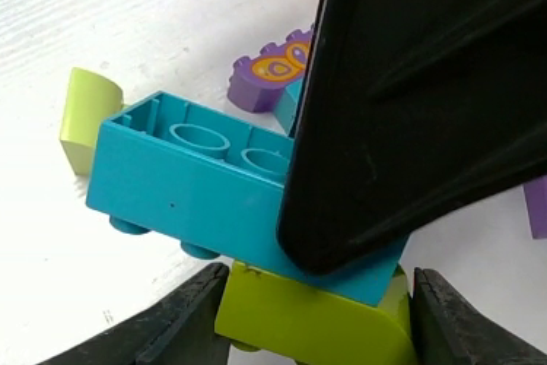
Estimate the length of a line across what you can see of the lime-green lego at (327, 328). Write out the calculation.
Physical span ≈ 4.1 cm
Edge pixels: (216, 323), (410, 333)
Span in pixels = √((410 − 216)² + (333 − 323)²) = 194 px
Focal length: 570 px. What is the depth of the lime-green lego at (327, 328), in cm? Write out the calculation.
Distance from the camera = focal length × physical span ÷ span in pixels = 570 × 4.1 ÷ 194 = 12.0 cm
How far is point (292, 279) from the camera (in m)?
0.118
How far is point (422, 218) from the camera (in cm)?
9.8
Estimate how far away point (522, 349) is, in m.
0.091
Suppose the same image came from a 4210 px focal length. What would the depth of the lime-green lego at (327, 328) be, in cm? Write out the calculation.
Distance from the camera = focal length × physical span ÷ span in pixels = 4210 × 4.1 ÷ 194 = 89.0 cm
